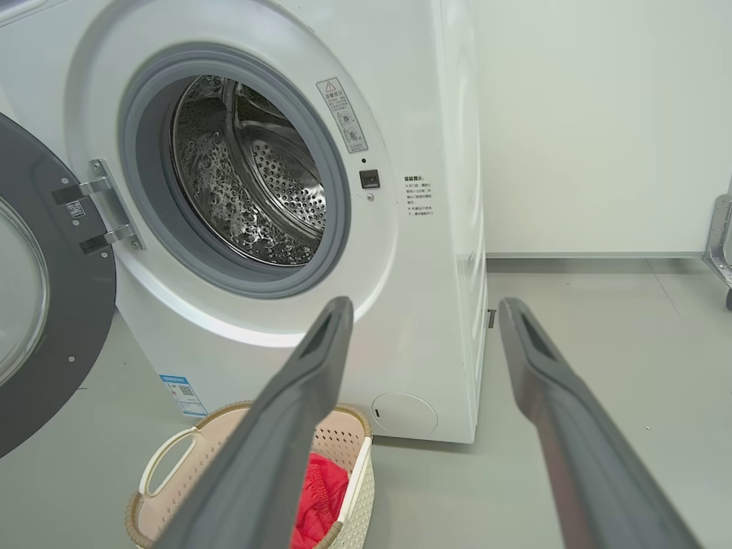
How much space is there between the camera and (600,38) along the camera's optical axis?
76.7 cm

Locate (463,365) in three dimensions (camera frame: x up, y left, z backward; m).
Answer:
(-0.129, -0.137, -0.506)

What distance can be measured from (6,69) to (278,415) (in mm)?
676

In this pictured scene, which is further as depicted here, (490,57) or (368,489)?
(490,57)

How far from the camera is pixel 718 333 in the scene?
0.685 meters

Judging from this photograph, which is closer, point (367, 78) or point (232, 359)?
point (367, 78)

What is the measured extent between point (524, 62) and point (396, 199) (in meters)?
0.653

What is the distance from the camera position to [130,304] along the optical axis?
66.0cm

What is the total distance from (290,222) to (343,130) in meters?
0.485

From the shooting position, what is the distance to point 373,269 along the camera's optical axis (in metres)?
0.498

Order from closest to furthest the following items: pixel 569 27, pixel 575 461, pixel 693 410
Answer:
pixel 575 461 → pixel 693 410 → pixel 569 27

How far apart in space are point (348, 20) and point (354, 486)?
49.7 centimetres

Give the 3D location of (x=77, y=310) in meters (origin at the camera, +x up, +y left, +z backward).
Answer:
(-0.050, 0.388, -0.537)

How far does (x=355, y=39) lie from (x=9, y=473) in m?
1.050

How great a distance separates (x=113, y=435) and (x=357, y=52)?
0.895 meters

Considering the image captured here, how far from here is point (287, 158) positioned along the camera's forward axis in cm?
89.2

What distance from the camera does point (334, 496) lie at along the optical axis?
1.675 feet

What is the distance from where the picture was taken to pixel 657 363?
2.158 feet

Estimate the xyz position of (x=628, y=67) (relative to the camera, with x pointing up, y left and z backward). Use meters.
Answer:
(0.453, -0.567, -0.767)

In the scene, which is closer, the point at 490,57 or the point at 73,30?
the point at 73,30

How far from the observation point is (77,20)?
1.496 ft

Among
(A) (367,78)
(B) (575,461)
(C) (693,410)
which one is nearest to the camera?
(B) (575,461)

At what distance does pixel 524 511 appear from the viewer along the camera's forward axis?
47.9 centimetres
